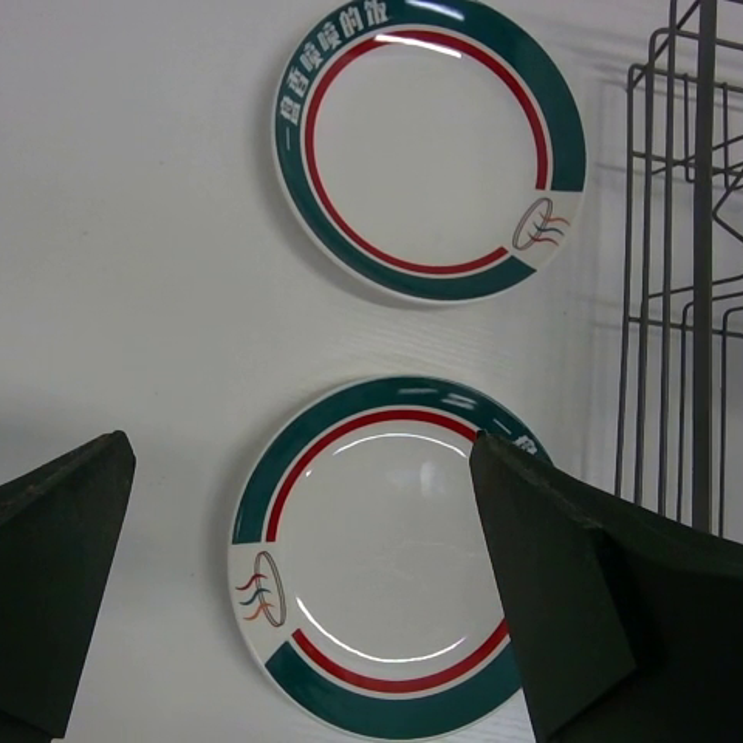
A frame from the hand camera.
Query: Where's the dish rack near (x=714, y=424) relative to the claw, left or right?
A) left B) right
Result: B) right
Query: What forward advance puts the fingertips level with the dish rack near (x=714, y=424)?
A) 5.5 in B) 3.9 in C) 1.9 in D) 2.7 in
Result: A) 5.5 in
